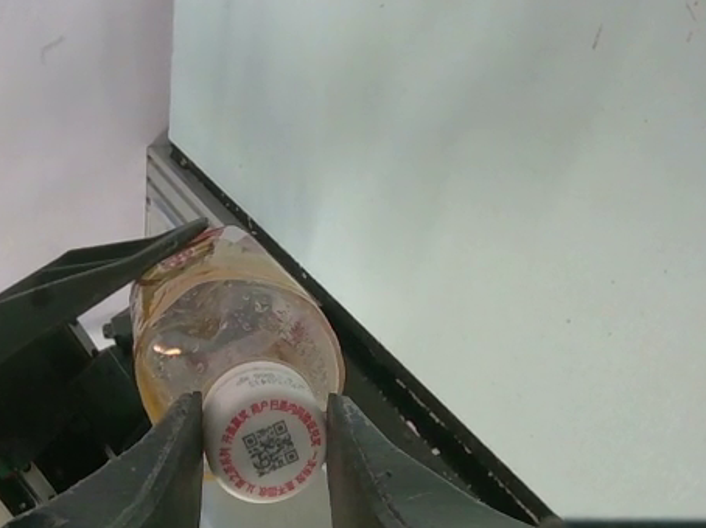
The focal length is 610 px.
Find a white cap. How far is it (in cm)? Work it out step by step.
Pixel: (263, 418)
Edge pixels: (265, 361), (265, 502)
Size in pixels = 502 - 361 = 141 px
True size ~ 3.4 cm
Depth = focal length * true size / size in pixels = 610 * 3.4 / 141 = 14.7 cm
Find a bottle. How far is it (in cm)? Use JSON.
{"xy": [229, 330], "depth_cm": 19.0}
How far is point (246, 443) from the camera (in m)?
0.143
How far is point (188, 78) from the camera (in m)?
0.642
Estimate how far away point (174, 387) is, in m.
0.191
